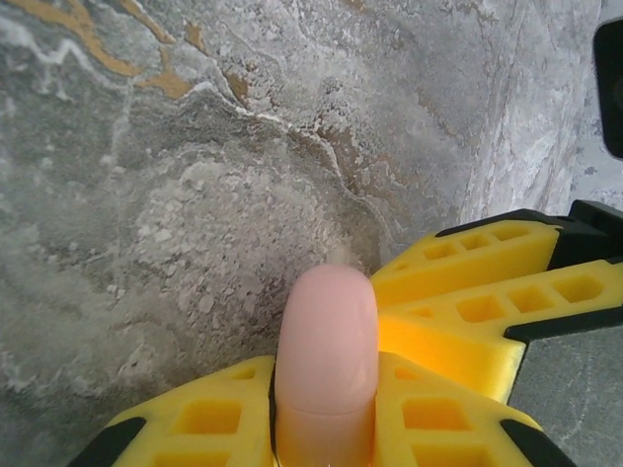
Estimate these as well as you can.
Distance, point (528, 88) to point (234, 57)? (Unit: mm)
245
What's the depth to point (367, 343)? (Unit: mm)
74
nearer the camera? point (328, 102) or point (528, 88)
point (328, 102)
